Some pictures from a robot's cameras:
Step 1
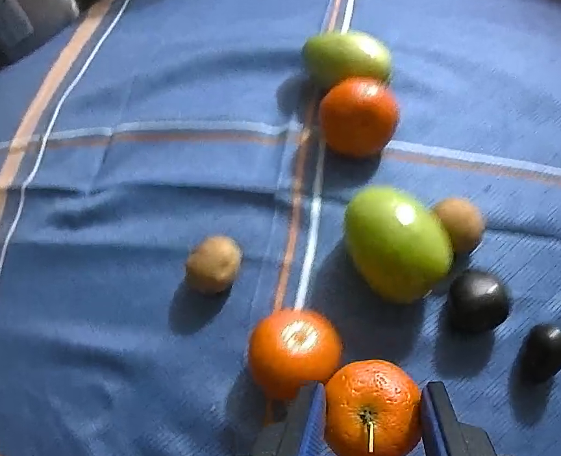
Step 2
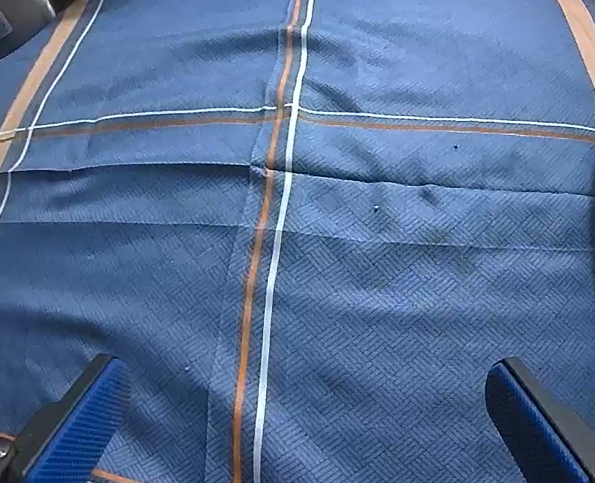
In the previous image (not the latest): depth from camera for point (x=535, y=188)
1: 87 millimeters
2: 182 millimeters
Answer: 2
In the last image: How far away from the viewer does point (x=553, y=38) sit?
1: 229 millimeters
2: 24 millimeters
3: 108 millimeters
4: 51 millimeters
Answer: 1
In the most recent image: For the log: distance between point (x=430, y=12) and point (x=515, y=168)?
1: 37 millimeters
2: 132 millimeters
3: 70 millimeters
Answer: 2
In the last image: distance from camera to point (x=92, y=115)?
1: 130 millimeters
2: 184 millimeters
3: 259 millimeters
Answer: 3
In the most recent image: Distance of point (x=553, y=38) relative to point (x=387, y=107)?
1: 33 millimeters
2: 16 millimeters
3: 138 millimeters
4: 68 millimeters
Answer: 3
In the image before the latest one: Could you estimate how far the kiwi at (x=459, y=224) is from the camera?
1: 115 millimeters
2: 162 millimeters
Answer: 2
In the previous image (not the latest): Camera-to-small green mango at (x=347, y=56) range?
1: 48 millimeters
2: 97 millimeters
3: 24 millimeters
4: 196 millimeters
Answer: 4
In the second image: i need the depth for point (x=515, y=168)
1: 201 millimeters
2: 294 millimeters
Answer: 1
